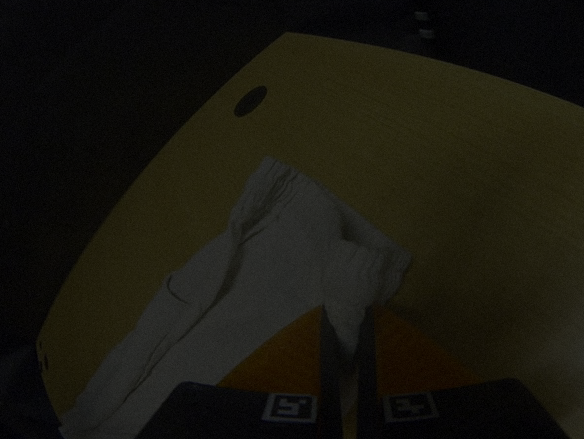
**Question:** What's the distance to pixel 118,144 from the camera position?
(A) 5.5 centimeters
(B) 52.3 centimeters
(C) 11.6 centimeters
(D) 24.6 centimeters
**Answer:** B

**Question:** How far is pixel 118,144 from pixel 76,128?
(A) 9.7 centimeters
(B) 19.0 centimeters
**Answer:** A

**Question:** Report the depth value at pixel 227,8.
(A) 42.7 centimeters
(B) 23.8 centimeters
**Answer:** A

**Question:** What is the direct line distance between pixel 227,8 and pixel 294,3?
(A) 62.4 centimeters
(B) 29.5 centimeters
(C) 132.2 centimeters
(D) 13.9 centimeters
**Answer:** D

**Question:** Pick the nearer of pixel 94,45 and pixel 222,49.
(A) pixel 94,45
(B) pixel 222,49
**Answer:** A

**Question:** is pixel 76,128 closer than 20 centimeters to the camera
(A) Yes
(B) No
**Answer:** B

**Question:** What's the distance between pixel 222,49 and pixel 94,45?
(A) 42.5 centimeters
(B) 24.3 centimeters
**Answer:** B

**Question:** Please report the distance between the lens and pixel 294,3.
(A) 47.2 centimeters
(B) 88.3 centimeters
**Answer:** A

